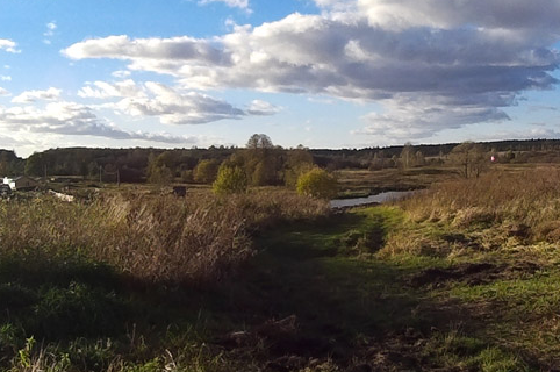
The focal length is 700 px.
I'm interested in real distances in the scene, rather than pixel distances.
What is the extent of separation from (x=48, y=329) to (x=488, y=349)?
474cm

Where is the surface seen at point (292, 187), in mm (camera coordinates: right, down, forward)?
(743, 66, 38568)

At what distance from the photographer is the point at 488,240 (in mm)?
15008

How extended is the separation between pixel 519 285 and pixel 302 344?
12.3ft

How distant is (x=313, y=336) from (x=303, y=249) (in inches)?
403

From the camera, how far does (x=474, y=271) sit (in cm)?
1186

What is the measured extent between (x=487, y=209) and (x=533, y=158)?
62498 millimetres

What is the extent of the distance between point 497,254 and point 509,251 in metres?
0.29

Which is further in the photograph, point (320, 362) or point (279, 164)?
point (279, 164)

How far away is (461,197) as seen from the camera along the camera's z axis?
21.0 m

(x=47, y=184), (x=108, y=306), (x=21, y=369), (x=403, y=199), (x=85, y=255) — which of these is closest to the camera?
(x=21, y=369)

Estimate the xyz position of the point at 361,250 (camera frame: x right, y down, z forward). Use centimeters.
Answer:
(201, 154, 1698)

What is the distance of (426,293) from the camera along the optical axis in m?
10.8

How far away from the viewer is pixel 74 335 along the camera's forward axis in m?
8.18

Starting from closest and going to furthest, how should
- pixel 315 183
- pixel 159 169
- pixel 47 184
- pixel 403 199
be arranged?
pixel 47 184, pixel 403 199, pixel 315 183, pixel 159 169

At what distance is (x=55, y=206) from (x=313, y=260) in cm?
578

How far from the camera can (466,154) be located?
186ft

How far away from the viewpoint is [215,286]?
11.1 m

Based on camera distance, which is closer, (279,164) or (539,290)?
(539,290)

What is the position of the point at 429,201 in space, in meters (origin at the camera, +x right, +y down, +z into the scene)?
(4.89, 0.51, 22.58)

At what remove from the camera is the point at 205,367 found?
647 cm

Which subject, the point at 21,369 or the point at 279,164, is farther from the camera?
the point at 279,164

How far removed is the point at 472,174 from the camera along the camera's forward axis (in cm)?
3143
